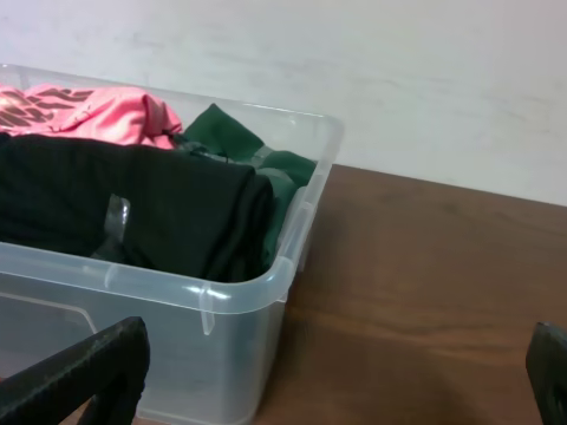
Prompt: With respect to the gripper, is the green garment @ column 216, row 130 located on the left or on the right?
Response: Left.

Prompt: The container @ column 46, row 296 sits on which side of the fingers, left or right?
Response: Left.

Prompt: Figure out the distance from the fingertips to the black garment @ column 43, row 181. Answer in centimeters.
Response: ~23.0cm.

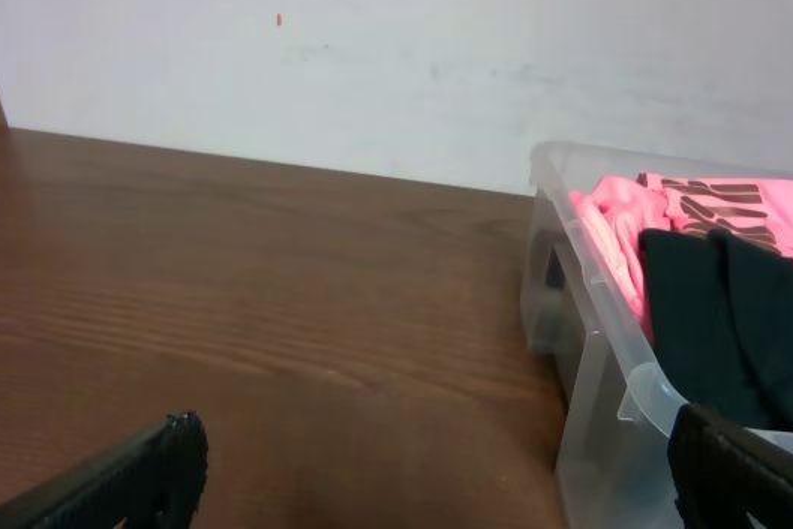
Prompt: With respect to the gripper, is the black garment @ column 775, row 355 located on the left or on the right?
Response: Right.

